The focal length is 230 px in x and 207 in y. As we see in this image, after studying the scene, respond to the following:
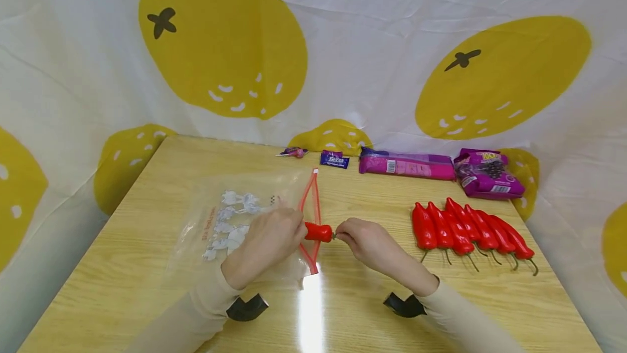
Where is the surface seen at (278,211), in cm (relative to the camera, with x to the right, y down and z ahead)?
(-5.5, 6.1, 36.4)

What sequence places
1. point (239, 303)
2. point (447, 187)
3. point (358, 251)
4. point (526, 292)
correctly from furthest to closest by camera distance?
point (447, 187) → point (526, 292) → point (358, 251) → point (239, 303)

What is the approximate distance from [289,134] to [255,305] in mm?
455

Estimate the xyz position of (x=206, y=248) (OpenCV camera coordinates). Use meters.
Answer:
(-0.211, 0.158, 0.458)

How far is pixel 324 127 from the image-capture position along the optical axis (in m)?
0.622

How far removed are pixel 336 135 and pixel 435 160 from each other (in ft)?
1.051

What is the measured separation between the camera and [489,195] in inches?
25.52

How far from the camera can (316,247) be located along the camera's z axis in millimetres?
424

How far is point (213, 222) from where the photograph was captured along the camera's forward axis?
0.497m

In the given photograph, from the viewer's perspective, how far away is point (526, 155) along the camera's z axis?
67.4 centimetres

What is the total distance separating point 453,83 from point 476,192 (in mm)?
344

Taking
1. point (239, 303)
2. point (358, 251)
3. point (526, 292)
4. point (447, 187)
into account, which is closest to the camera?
point (239, 303)

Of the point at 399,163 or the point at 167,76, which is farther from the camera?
the point at 399,163

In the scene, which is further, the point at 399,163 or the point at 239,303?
the point at 399,163

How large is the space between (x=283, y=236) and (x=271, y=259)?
37 millimetres

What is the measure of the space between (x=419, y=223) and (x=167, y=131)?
70.8cm

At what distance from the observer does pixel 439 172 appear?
0.683 m

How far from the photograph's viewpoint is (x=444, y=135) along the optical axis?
2.097 ft

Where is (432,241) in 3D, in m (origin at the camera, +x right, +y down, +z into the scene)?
(0.267, 0.162, 0.518)

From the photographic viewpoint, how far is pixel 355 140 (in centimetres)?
65.0

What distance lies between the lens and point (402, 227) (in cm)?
57.4

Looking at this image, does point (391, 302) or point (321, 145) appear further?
point (321, 145)

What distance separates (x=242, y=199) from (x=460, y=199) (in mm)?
595
